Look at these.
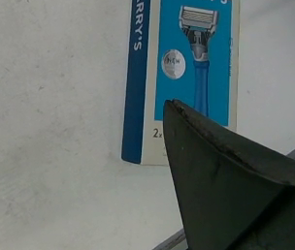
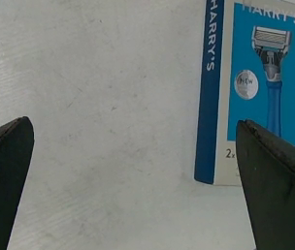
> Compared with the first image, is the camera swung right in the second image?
no
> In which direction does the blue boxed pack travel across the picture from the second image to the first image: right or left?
left
